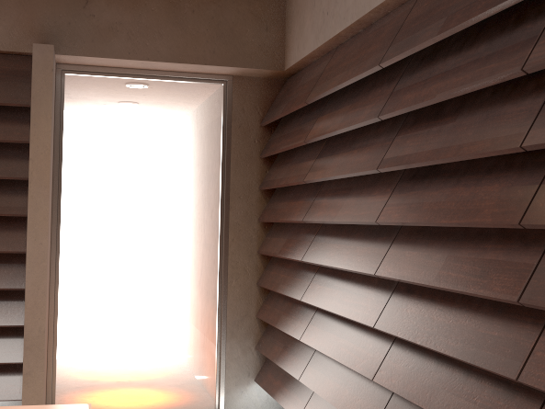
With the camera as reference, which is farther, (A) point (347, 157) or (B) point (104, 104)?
(B) point (104, 104)

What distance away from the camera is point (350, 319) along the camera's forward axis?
318cm

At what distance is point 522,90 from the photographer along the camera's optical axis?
2164mm

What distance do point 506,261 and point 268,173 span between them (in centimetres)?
278

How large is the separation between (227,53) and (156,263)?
1267 mm

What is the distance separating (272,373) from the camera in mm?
4586

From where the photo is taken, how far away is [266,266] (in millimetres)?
4857

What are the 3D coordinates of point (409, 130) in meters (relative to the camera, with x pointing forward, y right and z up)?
(2.85, 0.48, 0.26)

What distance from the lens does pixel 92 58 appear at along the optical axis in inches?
174

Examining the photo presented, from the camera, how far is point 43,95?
13.4ft

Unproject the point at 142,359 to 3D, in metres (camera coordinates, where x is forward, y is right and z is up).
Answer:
(4.71, -0.75, -0.89)

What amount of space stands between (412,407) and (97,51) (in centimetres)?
263

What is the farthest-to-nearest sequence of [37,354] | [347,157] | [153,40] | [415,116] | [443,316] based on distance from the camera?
1. [153,40]
2. [37,354]
3. [347,157]
4. [415,116]
5. [443,316]

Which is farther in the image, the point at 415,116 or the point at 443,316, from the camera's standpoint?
the point at 415,116

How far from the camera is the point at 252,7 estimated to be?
4597 mm

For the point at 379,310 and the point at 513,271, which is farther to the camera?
the point at 379,310

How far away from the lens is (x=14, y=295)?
168 inches

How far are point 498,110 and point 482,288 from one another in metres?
0.49

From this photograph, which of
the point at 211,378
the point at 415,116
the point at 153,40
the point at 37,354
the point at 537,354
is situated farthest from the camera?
the point at 211,378

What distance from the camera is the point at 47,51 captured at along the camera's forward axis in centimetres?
409

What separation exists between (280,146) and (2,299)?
166 centimetres

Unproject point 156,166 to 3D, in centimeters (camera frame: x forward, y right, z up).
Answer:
(474, -67, 22)

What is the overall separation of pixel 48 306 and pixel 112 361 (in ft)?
1.65
